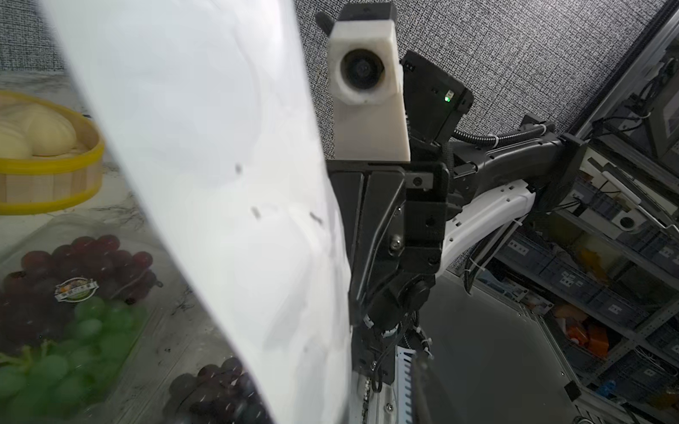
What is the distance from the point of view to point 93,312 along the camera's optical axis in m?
0.259

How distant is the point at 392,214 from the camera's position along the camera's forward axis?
5.95 inches

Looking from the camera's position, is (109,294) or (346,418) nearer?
(346,418)

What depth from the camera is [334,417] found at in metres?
0.068

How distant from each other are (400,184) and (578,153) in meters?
0.392

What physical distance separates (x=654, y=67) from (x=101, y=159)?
37.46 inches

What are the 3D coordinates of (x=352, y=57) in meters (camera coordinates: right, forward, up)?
(0.007, 0.136, 0.070)

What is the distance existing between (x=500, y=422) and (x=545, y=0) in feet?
2.325

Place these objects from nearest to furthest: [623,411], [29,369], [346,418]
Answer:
[346,418] → [29,369] → [623,411]

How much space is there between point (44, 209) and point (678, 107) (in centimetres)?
98.2

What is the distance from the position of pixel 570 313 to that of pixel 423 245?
246.0cm

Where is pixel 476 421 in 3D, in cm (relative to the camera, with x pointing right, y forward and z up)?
(20.4, 41.4, -29.1)

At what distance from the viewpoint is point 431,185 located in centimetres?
17.4

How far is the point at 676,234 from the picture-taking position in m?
0.413

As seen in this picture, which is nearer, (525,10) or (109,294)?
(109,294)

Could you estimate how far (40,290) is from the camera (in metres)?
0.244

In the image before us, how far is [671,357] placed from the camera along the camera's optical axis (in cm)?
183.3

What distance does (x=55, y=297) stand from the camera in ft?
0.801

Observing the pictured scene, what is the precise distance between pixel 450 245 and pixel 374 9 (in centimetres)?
33.1

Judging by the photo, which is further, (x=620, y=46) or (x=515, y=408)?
(x=620, y=46)

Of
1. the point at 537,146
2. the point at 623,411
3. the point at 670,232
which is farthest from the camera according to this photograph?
the point at 623,411

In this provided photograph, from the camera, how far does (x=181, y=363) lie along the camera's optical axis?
311mm

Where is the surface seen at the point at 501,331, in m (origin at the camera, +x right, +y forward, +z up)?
(0.379, 0.640, -0.260)
